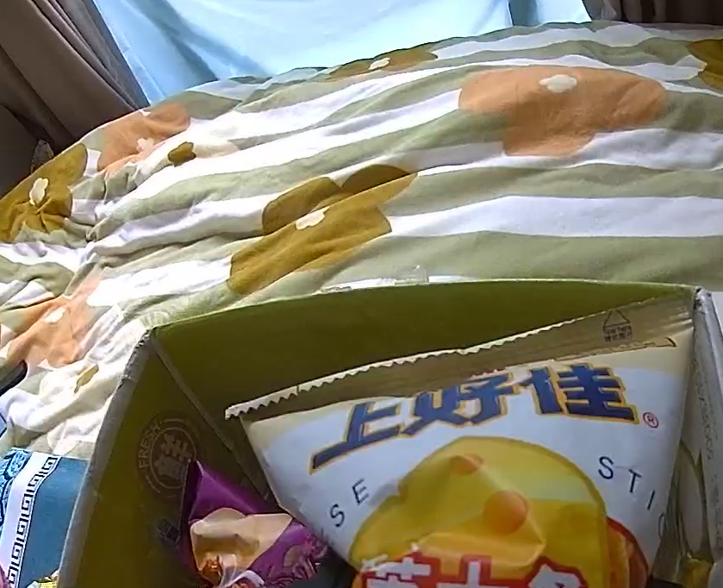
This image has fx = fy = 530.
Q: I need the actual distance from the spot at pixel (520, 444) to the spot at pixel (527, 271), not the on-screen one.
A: about 468 mm
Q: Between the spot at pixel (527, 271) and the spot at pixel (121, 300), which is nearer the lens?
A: the spot at pixel (527, 271)
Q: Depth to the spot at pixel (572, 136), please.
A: about 636 mm
